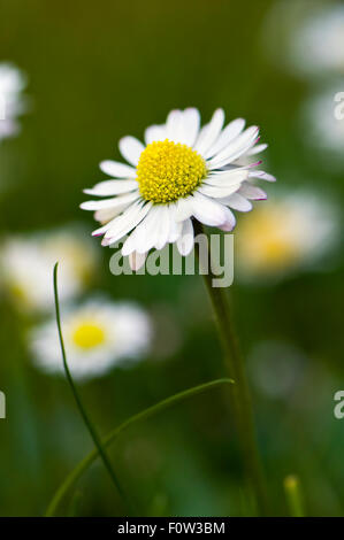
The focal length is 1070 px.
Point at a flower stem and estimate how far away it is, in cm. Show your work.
Pixel: (241, 383)
Endpoints: (197, 222), (266, 514)
Apparent size = sqrt((266 - 197)^2 + (514 - 222)^2) = 300 px
Actual size ≈ 3.3 cm
Depth = focal length * actual size / apparent size = 1070 * 3.3 / 300 = 11.8 cm
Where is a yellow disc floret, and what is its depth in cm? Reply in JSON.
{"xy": [169, 171], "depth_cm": 11.8}
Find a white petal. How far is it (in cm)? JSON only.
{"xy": [109, 202], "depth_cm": 12.0}
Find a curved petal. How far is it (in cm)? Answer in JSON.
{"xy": [112, 187], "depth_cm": 12.3}
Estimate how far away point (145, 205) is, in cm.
12.0
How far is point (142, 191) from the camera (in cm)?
12.1
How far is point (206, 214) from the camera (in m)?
0.11
